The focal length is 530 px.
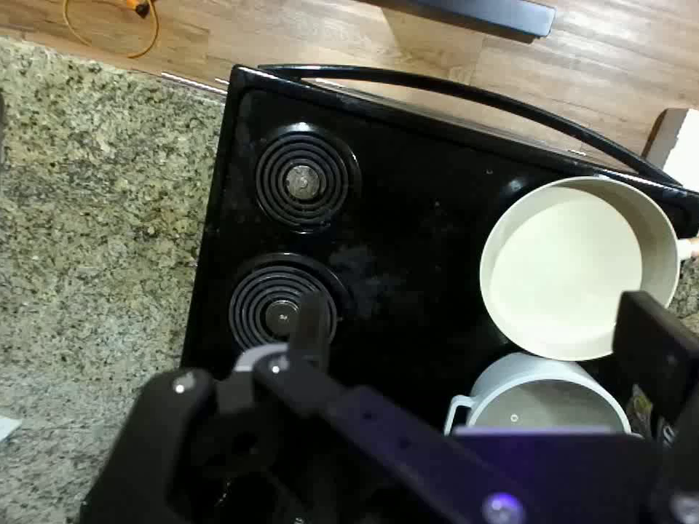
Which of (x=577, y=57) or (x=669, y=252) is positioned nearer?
(x=669, y=252)

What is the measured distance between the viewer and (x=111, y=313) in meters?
0.973

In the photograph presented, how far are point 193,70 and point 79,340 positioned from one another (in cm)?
100.9

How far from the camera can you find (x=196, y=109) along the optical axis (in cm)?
84.8

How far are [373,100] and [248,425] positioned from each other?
0.745 m

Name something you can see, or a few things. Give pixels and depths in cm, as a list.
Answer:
- pan (568,270): 80.7 cm
- stove (408,219): 82.5 cm

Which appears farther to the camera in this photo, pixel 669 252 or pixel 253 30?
pixel 253 30

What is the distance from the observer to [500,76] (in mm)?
1557

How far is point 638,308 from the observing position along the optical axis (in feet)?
0.472

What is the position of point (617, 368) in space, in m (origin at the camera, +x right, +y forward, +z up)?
(0.430, 0.837, -0.171)

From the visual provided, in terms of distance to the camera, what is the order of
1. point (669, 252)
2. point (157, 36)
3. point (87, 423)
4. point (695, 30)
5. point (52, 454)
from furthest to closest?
point (157, 36) > point (695, 30) > point (87, 423) > point (52, 454) > point (669, 252)

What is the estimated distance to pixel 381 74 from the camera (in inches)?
33.71

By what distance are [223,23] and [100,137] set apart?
91.1cm

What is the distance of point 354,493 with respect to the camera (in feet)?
0.326

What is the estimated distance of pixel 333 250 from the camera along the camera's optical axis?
85.5 centimetres

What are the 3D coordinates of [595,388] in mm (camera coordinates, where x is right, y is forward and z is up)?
(352, 746, -180)

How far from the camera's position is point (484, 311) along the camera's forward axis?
0.849 meters

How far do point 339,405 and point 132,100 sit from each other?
2.886 ft
